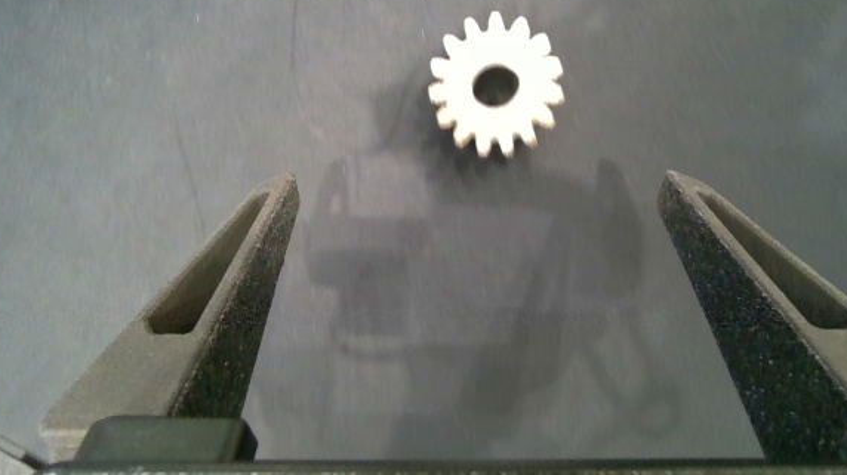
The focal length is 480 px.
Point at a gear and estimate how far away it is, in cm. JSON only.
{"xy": [495, 91], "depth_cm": 16.3}
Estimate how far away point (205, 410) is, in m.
0.07
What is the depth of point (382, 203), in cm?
18.9
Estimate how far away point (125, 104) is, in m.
0.18
